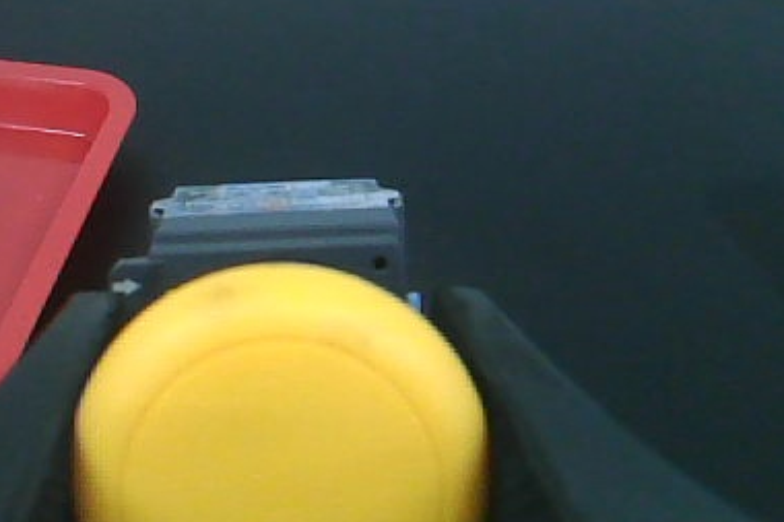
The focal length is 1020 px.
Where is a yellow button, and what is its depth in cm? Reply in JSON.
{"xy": [283, 434], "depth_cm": 8.7}
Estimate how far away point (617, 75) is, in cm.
62.0
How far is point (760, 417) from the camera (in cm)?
42.1
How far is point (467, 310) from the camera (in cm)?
10.9
